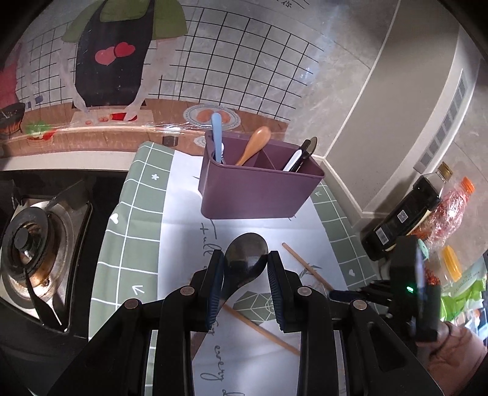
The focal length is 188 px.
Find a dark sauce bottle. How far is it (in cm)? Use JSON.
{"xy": [405, 213], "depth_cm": 26.3}
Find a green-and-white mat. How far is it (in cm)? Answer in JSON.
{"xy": [134, 231], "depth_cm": 22.1}
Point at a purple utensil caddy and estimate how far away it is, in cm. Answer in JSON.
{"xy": [256, 195], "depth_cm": 27.1}
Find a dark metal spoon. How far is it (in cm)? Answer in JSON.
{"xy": [247, 254], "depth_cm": 12.4}
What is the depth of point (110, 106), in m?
0.260
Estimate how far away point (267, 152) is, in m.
0.308
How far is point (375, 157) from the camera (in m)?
0.320
